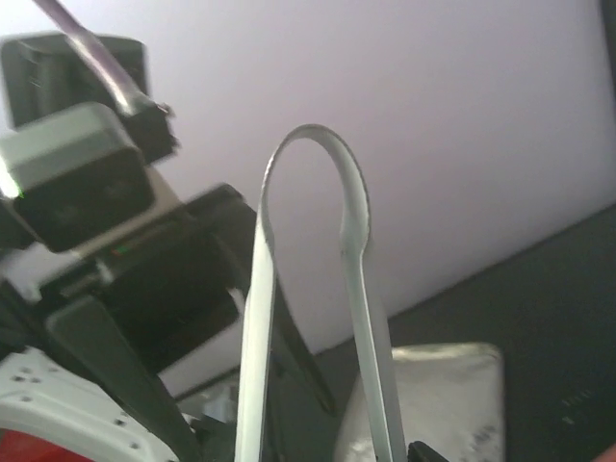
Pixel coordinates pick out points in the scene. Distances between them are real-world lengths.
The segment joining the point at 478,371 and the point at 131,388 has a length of 18.1 inches.
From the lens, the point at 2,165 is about 5.0 inches away.
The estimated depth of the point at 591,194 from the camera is 28.6 inches.
